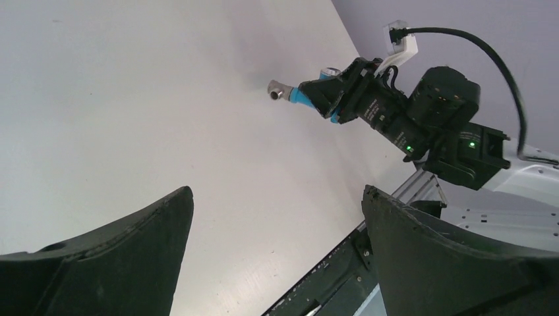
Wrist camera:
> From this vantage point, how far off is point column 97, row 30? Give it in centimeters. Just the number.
42.7
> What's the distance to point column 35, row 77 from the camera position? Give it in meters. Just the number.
0.368
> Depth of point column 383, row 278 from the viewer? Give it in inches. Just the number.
4.7
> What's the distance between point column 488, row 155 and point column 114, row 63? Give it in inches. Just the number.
21.0
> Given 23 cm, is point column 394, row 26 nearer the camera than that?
no
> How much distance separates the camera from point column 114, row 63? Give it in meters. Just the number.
0.427
